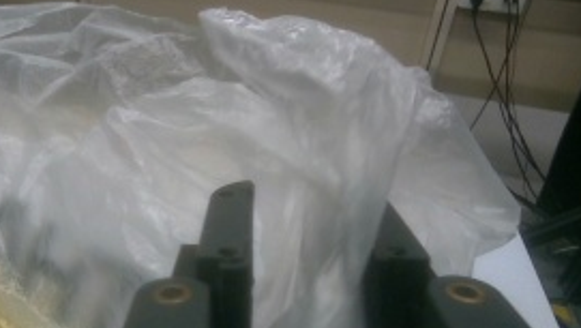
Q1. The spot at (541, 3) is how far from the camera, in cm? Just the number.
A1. 140.6

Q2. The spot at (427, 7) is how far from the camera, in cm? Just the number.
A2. 149.0

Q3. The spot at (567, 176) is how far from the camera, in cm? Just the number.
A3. 123.4

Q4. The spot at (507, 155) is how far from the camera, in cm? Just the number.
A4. 158.0

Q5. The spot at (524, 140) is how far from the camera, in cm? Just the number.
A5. 149.6

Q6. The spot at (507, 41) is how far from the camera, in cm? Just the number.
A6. 145.5

